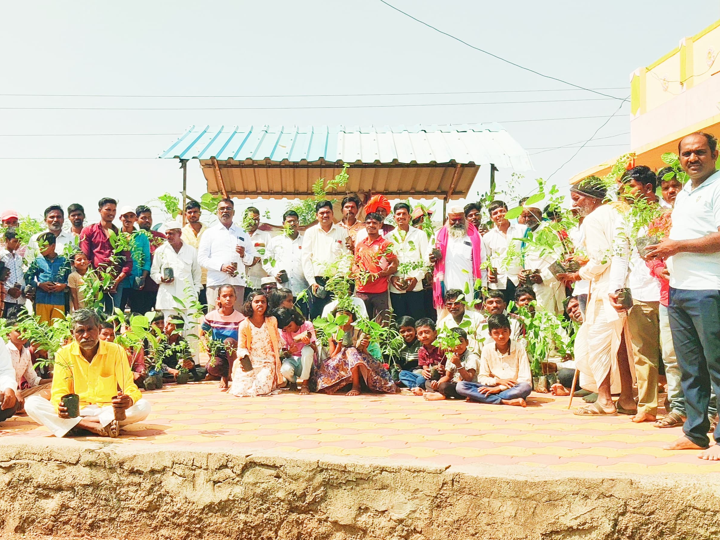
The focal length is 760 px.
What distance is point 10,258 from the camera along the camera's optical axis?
764cm

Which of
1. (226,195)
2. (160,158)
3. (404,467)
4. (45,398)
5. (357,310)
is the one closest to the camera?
(404,467)

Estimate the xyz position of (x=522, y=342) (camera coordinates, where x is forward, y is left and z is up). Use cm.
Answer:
(658, -137, -61)

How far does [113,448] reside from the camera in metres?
4.21

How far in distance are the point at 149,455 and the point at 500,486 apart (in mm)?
1875

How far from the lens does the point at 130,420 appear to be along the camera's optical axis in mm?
4776

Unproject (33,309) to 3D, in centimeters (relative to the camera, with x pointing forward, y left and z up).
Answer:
(768, 337, -41)

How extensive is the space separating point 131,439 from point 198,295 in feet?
14.3

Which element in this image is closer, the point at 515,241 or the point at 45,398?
the point at 45,398

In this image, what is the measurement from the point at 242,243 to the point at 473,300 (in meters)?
2.63

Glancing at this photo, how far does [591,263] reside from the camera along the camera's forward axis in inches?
219

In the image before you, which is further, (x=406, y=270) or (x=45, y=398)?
(x=406, y=270)

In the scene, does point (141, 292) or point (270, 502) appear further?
point (141, 292)

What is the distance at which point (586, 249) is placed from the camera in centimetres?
564

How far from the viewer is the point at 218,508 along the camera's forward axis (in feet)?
13.4

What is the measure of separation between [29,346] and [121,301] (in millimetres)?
1672

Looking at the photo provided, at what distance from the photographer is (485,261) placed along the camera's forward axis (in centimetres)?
763

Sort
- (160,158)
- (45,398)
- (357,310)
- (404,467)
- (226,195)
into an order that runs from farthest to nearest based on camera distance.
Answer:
(226,195), (160,158), (357,310), (45,398), (404,467)

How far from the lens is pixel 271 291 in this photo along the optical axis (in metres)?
7.33

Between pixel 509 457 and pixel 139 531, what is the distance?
6.89ft

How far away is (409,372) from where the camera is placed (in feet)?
23.5

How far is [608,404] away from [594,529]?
213cm

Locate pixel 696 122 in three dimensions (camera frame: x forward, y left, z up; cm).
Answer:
(1358, -578, 255)
